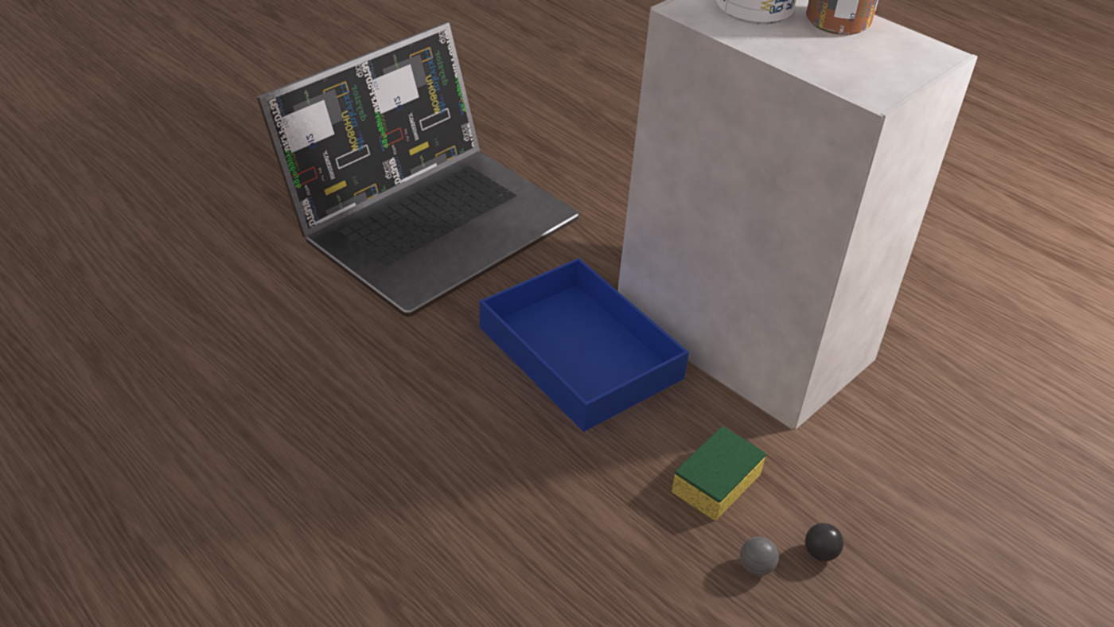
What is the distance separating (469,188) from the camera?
1735 millimetres

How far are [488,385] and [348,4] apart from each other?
1.123 m

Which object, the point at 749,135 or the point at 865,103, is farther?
the point at 749,135

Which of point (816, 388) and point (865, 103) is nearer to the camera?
point (865, 103)

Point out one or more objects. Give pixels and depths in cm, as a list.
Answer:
- sponge (718, 473): 128.4 cm

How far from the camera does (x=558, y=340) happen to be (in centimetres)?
149.6

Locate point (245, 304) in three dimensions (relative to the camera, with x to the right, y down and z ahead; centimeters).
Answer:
(-43.3, -1.3, 152.2)

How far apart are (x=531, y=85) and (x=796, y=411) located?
2.978ft

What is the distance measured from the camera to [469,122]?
5.889 ft

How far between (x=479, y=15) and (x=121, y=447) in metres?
1.235

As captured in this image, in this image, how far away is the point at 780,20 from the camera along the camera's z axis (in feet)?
4.036

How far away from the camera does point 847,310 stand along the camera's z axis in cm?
131.0

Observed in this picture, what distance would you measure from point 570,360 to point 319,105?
533mm

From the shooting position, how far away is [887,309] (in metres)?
1.428

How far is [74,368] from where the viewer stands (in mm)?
1411

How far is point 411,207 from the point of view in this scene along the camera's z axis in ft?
5.547

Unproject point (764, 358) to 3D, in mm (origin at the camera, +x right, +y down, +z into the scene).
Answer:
(260, 56, 1374)

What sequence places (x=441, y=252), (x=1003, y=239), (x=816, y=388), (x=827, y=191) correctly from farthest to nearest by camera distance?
(x=1003, y=239)
(x=441, y=252)
(x=816, y=388)
(x=827, y=191)
